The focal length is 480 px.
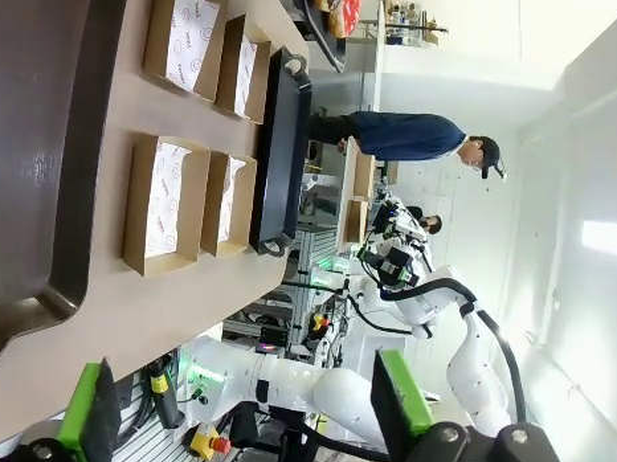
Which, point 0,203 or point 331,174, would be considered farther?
point 331,174

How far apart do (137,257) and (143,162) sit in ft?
0.320

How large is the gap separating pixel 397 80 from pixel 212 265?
401.9 centimetres

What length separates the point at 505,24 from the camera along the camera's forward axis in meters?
3.909

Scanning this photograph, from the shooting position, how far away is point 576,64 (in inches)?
138.89

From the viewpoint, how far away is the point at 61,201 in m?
0.355

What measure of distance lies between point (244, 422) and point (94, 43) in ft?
7.875

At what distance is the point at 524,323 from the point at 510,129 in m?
1.893

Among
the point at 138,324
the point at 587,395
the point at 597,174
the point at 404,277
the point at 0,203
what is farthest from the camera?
the point at 597,174

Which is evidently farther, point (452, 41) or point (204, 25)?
point (452, 41)

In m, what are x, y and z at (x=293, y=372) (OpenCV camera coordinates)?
(-0.030, 0.314, 1.033)

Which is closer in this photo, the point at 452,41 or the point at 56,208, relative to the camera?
the point at 56,208

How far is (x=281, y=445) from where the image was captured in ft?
10.257

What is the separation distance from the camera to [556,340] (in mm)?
3426

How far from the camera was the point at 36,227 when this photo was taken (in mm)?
333

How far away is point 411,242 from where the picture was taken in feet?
3.707

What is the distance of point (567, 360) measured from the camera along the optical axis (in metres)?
3.126

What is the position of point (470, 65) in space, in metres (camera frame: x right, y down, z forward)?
(1.537, -1.510, 4.124)

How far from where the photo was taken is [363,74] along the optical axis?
4280 mm

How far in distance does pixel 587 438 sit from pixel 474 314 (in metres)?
2.311

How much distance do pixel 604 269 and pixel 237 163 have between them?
2.971 meters

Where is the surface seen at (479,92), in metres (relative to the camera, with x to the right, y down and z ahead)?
(1.629, -1.275, 4.188)

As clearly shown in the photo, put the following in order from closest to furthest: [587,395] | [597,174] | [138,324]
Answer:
[138,324] → [587,395] → [597,174]
